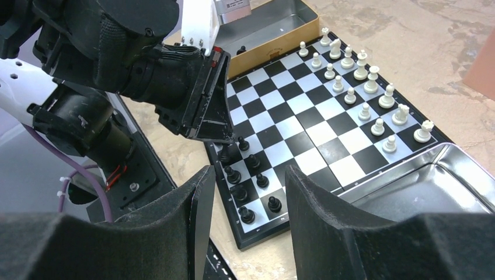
Should the hand be moved left or right to match up with the shiny metal tray at column 439, row 182?
Answer: right
Should the hand be moved left or right to match up with the pawn at column 328, row 74?
Answer: right
Should the hand be moved left or right to match up with the board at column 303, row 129?
Answer: right
